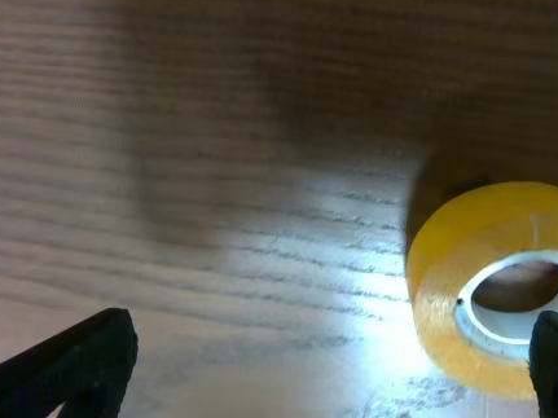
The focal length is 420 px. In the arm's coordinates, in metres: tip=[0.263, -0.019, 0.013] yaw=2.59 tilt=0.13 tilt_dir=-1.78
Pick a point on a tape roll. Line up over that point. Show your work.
Tape roll: pixel (534, 285)
Going straight down, the gripper lands at: (327, 275)
Error right in the picture ≈ 0.058 m
Error up in the picture ≈ -0.001 m
Picture right, in the arm's axes = (cos(yaw), sin(yaw)) = (cos(2.59), sin(2.59)) = (-0.852, 0.524)
Picture up, in the arm's axes = (-sin(yaw), cos(yaw)) = (-0.524, -0.852)
Move = error right × picture right + error up × picture up = 0.058 × (-0.852, 0.524) + (-0.001) × (-0.524, -0.852) = (-0.049, 0.031) m
Goal = tip + move = (0.263, -0.019) + (-0.049, 0.031) = (0.214, 0.012) m
Length of the move = √((-0.049)² + 0.031²) = 0.058 m
Lined up already (within 0.02 m)? 0.058 ≥ 0.02, so no
